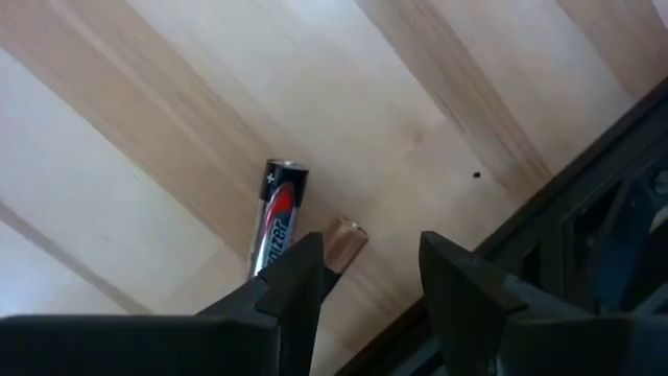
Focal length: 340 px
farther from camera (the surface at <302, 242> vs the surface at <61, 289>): surface at <61, 289>
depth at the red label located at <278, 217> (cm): 10.7
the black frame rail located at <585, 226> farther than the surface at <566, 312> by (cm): 5.6
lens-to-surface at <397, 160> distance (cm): 11.8
